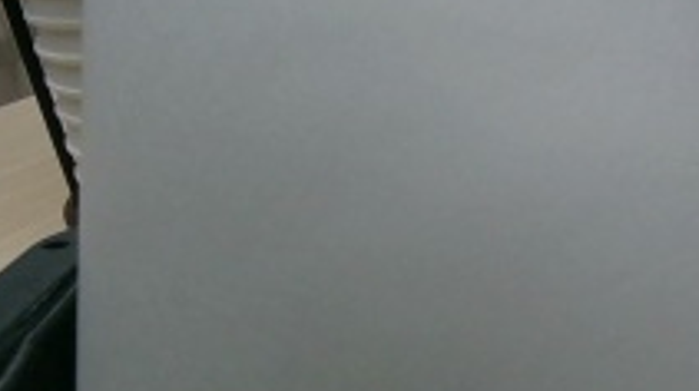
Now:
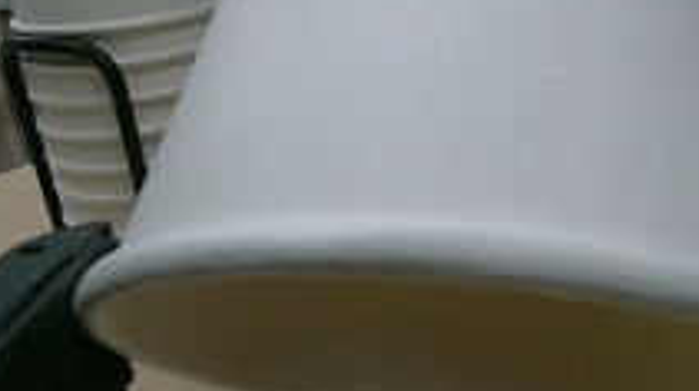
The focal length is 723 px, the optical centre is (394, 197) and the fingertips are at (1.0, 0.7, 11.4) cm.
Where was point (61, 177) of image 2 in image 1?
[62, 103]
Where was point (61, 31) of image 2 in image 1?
out of view
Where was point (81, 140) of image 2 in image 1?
[80, 63]
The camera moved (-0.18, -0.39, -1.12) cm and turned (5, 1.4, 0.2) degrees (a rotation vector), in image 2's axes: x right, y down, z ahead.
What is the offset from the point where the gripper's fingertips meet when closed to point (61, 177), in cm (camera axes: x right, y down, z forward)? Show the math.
Match in image 1: (62, 103)
Lens distortion: small
With the camera's turn undone = (62, 103) rotated by (-5, -1.4, -0.2) degrees = (43, 167)
Shift in x = 43 − 61 = -18 px
Pixels from centre = 43 − 394 = -351 px
Depth = (focal length × move right − pixels from centre × move ahead) ÷ shift = (723 × (-0.18) − (-351) × (-1.12)) ÷ (-18) = (-130.14 − 393.12) ÷ (-18) = -523.26 ÷ (-18) = 29.1 cm
Right of the camera = (x − centre x) × depth ÷ focal length = (61 − 394) × 29.1 ÷ 723 = -13.4 cm
Down from the camera = (y − centre y) × depth ÷ focal length = (177 − 197) × 29.1 ÷ 723 = -0.8 cm
Offset = (right, down, depth) − fingertips = (-13.4, -0.8, 29.1) − (1.0, 0.7, 11.4) = (-14.4, -1.5, 17.7) cm
Between the fingers? no
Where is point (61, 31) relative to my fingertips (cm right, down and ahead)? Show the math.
Match in image 1: out of view, so can't triangulate
Estimated depth ≈ 26.8 cm
Right of the camera ≈ -12.5 cm
Down from the camera ≈ -6.2 cm
Offset = (right, down, depth) − fingertips = (-12.5, -6.2, 26.8) − (1.0, 0.7, 11.4) = (-13.5, -6.9, 15.4) cm
Between the fingers? no
